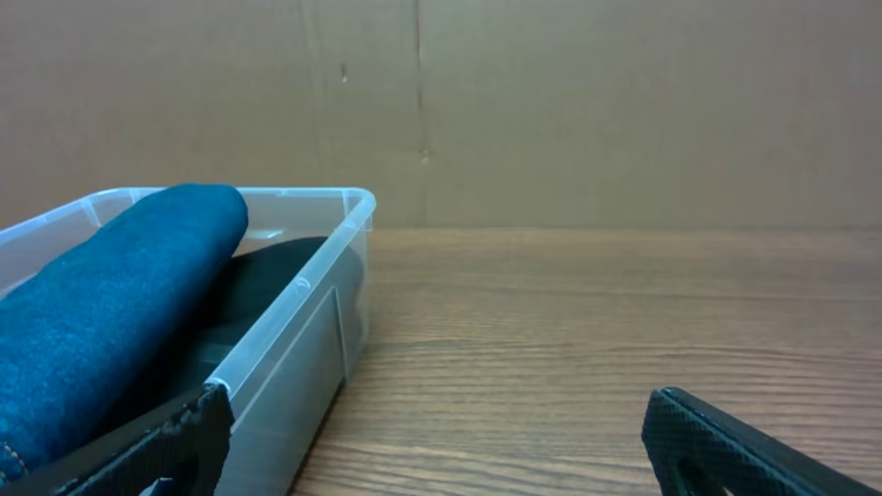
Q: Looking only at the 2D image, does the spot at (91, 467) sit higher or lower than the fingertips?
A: The spot at (91, 467) is lower in the 2D image.
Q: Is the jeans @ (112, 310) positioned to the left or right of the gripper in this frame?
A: Hmm, left.
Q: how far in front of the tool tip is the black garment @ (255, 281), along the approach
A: 21.6 centimetres in the pointing direction.
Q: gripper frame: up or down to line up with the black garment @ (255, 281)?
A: Move the gripper down.
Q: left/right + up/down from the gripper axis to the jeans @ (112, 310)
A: It's 16.1 centimetres to the left and 4.9 centimetres down.
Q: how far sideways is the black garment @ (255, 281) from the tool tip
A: 13.5 centimetres to the left, more or less.
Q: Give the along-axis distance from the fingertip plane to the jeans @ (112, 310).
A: About 11.3 centimetres.
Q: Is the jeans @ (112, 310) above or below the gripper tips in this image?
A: The jeans @ (112, 310) appears above the gripper tips in the image.
